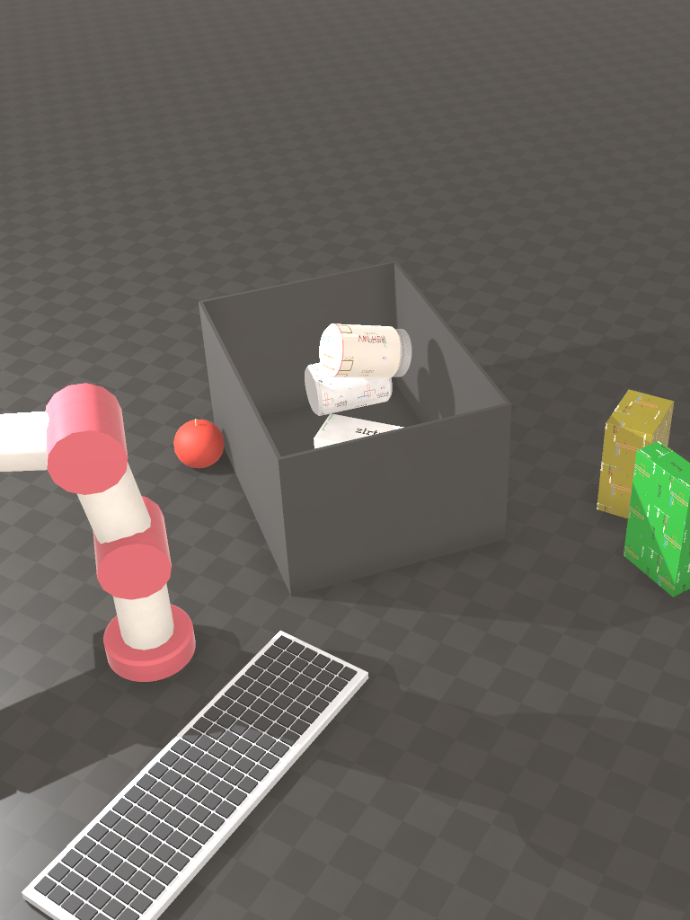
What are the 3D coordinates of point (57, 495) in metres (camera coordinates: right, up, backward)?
(-0.412, -0.051, -1.772)

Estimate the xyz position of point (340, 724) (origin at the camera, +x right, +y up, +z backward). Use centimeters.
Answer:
(-0.5, -30.2, -141.5)

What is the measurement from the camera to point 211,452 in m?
1.773

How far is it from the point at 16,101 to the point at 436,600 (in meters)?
1.991

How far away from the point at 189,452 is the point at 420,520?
1.240 feet

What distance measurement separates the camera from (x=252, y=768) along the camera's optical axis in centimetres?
135.3

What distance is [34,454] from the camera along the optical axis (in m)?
1.311

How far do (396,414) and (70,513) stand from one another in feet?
1.671

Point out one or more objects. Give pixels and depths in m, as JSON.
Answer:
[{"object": "jar", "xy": [365, 351], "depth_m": 1.663}, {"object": "can", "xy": [342, 391], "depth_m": 1.731}]

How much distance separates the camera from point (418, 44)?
3.201m

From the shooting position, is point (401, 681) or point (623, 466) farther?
point (623, 466)

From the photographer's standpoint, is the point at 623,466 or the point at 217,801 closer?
the point at 217,801

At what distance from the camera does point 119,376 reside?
6.599ft

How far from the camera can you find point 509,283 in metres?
2.199

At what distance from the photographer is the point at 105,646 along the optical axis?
1.484 m

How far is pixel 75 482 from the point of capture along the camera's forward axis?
4.239ft

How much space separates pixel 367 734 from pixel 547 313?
3.154 ft

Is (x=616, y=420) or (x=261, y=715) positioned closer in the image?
(x=261, y=715)
